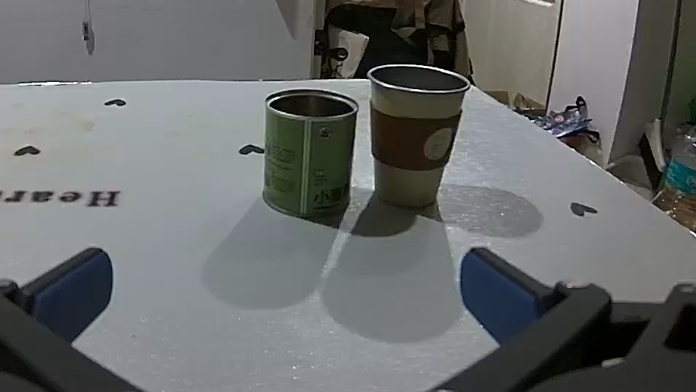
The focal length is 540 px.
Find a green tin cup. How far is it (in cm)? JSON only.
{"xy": [309, 124], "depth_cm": 38.9}
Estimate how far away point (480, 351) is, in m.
0.270
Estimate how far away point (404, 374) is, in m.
0.256
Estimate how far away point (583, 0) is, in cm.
173.4
